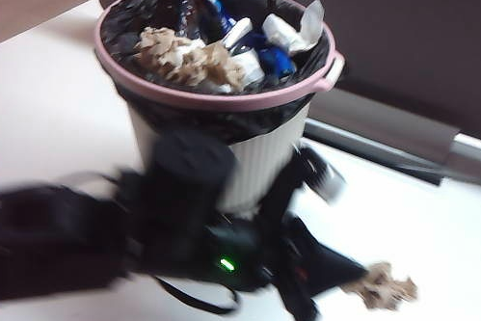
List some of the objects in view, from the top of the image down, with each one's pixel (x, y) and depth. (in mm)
1. crumpled white paper: [243, 26], 473 mm
2. blue plastic wrapper: [274, 60], 471 mm
3. crumpled white paper: [249, 61], 466 mm

